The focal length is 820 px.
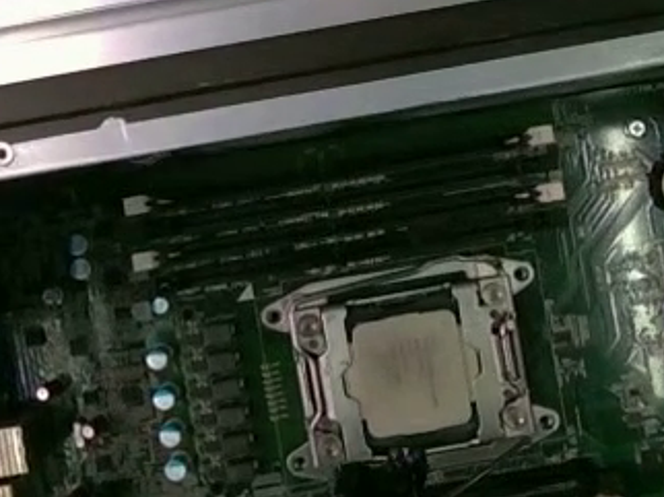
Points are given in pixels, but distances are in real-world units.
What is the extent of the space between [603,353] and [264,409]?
131mm

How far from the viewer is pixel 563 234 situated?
0.315 meters

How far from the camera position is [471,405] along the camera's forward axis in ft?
1.024

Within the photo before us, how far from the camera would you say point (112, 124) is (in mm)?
162

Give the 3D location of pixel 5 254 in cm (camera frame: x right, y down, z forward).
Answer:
(-12.7, 0.2, 31.6)

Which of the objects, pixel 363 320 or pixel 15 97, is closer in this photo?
pixel 15 97

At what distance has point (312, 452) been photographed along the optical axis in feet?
1.041

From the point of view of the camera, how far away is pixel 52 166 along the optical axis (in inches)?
6.42

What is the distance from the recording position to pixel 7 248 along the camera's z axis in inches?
12.45

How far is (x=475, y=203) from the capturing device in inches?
12.26

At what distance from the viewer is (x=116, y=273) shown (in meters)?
0.316

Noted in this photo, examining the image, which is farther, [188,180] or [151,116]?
[188,180]

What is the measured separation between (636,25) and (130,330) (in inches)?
8.77

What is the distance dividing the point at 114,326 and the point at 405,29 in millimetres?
200

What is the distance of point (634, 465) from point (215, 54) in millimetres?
244

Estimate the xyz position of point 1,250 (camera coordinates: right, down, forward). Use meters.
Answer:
(-0.128, 0.001, 0.317)

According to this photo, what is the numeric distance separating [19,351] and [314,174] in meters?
0.133

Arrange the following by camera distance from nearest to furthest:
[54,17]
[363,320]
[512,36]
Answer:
[512,36], [363,320], [54,17]

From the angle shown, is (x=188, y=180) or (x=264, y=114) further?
(x=188, y=180)

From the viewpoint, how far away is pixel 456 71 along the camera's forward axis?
16.1 cm

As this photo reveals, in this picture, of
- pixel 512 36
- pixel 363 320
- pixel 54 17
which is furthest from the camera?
pixel 54 17

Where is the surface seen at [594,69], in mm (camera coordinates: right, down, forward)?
(53, -36, 161)

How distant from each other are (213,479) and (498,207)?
151 mm
